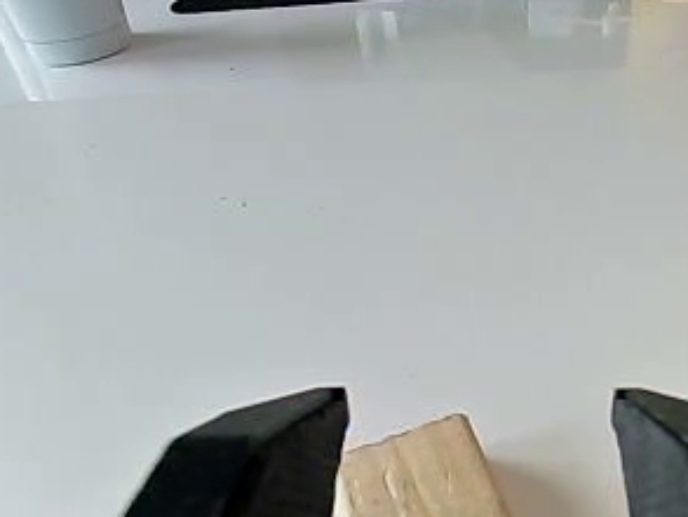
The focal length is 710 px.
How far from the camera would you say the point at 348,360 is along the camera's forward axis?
8.88 inches

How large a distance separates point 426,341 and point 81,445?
106 millimetres

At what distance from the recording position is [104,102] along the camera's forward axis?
1.538 feet

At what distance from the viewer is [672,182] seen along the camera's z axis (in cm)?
27.9

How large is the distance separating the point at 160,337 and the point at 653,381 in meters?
0.16

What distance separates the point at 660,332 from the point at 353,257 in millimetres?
119

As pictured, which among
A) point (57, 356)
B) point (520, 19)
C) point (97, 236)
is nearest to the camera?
point (57, 356)

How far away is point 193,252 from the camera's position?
301 mm

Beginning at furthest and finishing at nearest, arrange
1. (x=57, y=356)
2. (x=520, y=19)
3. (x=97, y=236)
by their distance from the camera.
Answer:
(x=520, y=19)
(x=97, y=236)
(x=57, y=356)

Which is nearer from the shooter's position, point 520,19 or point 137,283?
point 137,283

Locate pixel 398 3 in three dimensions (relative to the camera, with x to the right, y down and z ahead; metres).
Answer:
(0.043, -0.187, 0.563)

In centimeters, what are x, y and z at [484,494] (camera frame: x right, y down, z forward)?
(3.0, 5.1, 14.6)

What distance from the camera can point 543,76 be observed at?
397 mm

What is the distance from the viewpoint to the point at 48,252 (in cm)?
32.2

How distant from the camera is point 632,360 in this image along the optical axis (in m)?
0.20

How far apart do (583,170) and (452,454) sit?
0.18m

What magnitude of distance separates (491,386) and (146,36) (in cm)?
46.4

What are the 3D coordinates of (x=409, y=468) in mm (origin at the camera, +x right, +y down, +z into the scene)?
(14, 48, 157)

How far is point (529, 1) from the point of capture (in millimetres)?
518

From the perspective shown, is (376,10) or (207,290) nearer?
(207,290)

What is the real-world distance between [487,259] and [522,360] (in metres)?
0.06

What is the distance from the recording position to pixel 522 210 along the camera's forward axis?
0.929ft

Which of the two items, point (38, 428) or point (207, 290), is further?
point (207, 290)
